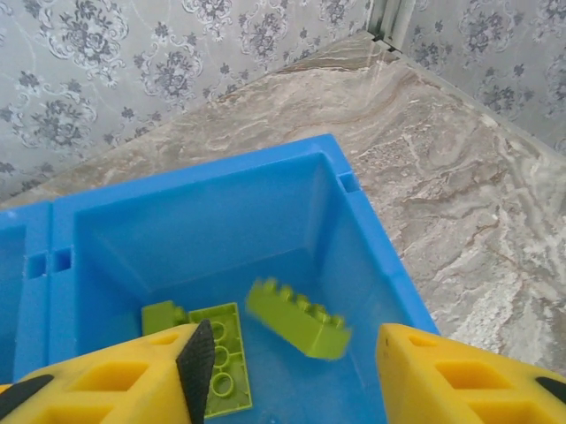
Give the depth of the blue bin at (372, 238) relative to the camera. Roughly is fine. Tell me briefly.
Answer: 16 centimeters.
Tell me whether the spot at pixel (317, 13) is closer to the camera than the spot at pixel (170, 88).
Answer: no
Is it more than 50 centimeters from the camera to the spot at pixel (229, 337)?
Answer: no
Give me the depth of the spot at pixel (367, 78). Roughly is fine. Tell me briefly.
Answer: 41 centimeters.
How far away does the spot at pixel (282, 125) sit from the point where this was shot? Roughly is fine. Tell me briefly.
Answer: Roughly 36 centimeters.
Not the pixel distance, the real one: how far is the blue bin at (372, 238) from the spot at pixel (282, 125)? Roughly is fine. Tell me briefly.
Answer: My estimate is 23 centimeters.
